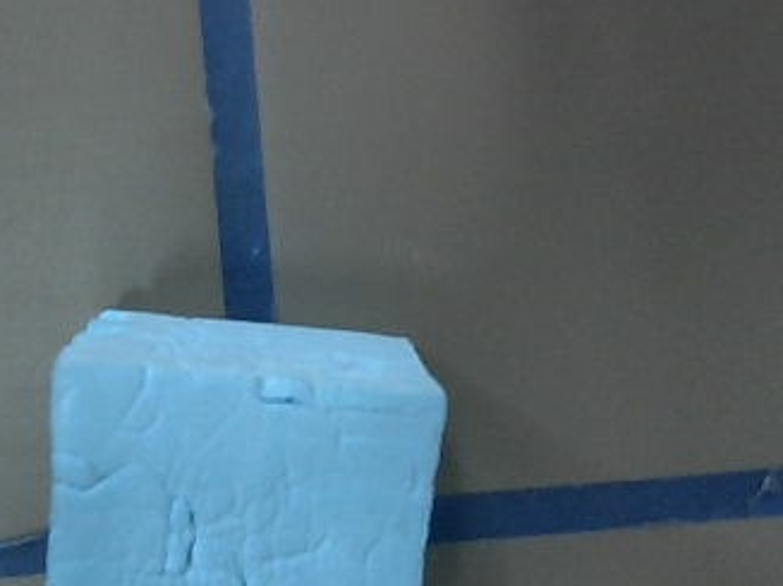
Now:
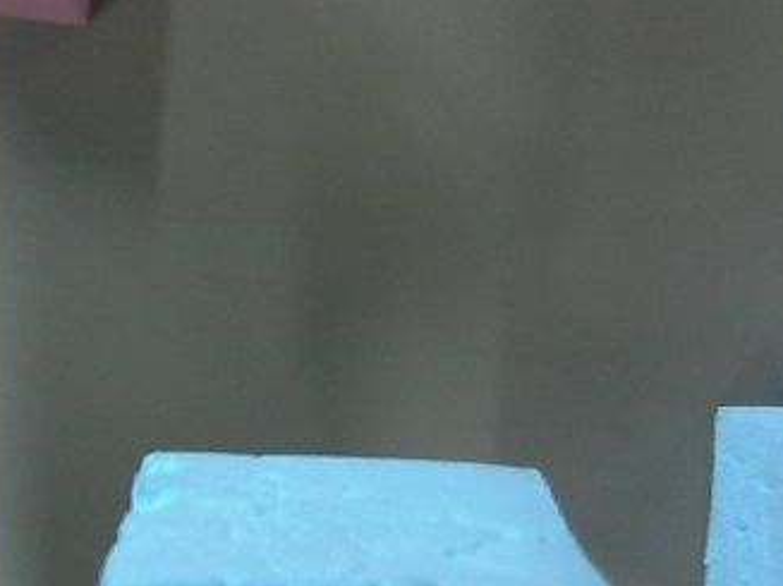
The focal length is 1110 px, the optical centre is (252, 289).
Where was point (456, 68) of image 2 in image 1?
out of view
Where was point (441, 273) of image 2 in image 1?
out of view
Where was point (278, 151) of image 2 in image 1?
out of view
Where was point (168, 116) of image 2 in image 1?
out of view
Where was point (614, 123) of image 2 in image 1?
out of view
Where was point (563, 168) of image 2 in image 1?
out of view
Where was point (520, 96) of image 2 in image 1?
out of view
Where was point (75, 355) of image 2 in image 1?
out of view
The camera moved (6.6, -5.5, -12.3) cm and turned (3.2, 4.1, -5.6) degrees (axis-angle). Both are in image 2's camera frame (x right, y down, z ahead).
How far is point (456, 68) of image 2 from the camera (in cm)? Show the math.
In image 1: out of view, so can't triangulate
Depth ≈ 31.2 cm
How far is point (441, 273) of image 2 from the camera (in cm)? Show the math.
In image 1: out of view, so can't triangulate
Depth ≈ 31.5 cm
